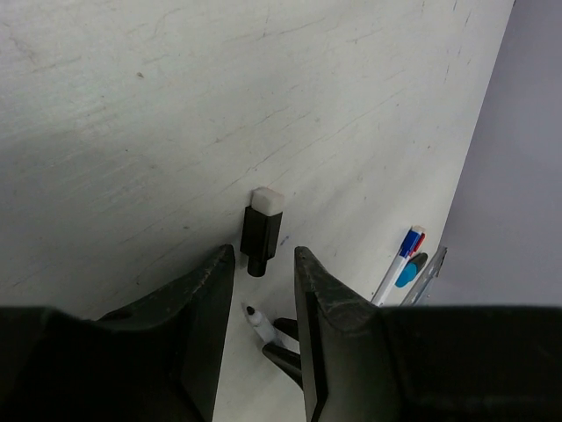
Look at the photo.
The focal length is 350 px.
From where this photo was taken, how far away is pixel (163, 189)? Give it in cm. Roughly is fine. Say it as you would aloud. Eleven centimetres.
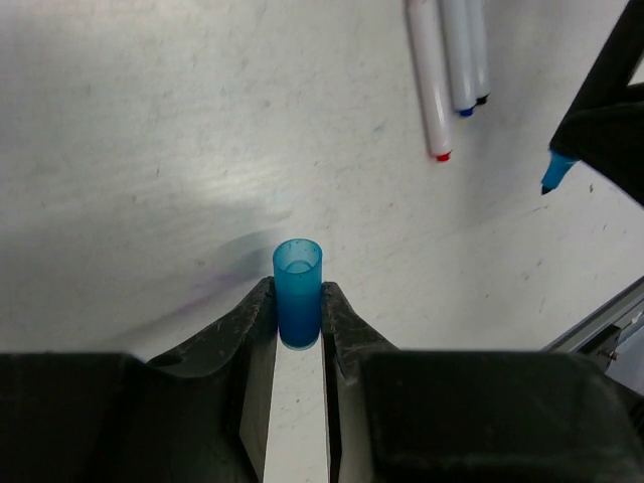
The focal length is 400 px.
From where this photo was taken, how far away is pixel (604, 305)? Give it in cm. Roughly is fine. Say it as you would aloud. Forty-three centimetres.
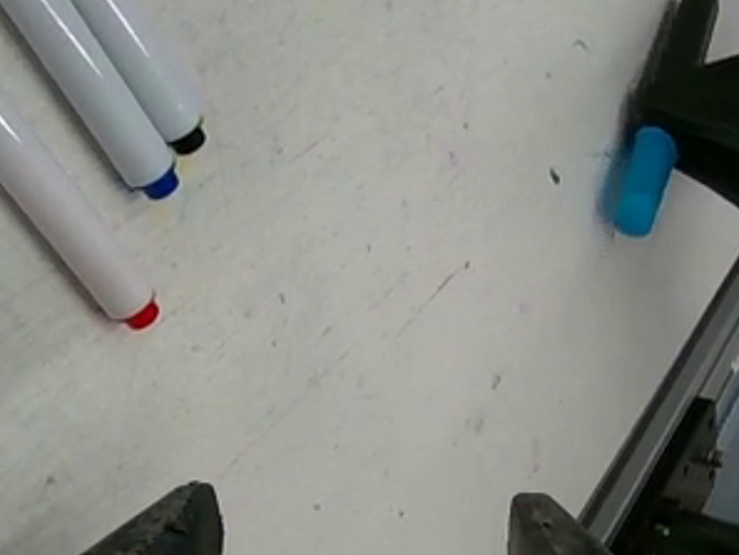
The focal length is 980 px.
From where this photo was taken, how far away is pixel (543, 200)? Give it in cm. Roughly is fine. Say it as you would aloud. Thirty-four centimetres.
